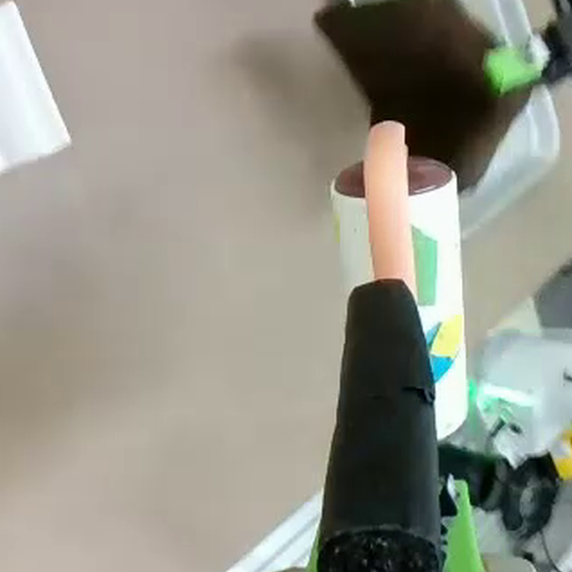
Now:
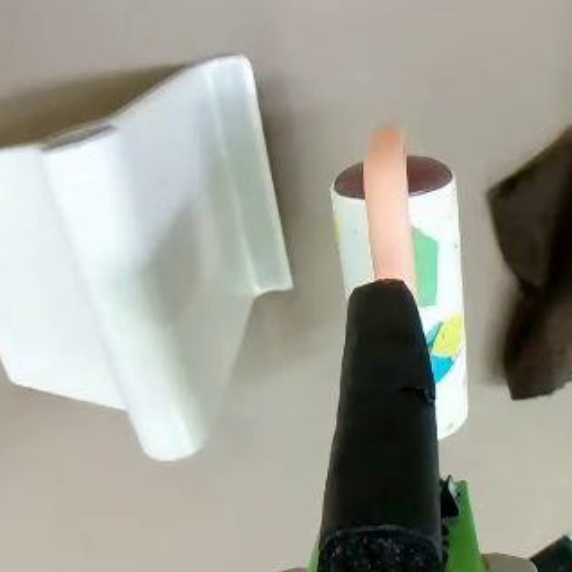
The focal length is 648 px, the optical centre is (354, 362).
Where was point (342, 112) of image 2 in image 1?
[80, 29]
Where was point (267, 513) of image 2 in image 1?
[106, 350]
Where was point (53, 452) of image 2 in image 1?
out of view
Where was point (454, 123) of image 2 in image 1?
[163, 26]
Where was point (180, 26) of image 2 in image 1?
out of view
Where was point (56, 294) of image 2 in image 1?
out of view
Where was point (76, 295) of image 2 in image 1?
out of view
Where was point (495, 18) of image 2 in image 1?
out of view
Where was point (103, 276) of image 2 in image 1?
out of view
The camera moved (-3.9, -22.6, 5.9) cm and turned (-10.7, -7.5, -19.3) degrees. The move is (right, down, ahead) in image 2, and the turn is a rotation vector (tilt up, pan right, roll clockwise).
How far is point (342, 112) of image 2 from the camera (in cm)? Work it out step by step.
Same point in image 1: (80, 29)
Lens distortion: too large to triangulate
Depth by eye ≈ 28.9 cm
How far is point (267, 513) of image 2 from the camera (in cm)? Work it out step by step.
Same point in image 1: (106, 350)
Lens distortion: too large to triangulate
Depth by eye ≈ 37.9 cm
